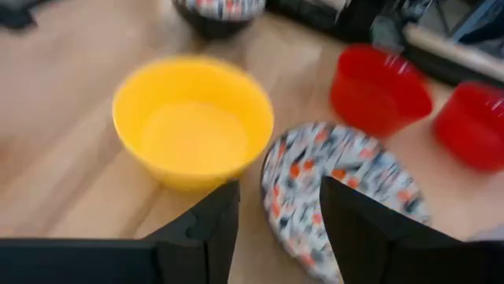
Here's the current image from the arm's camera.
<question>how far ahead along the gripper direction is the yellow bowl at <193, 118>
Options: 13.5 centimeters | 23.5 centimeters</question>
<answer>13.5 centimeters</answer>
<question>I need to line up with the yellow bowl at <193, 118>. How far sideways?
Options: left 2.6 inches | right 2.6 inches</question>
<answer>left 2.6 inches</answer>
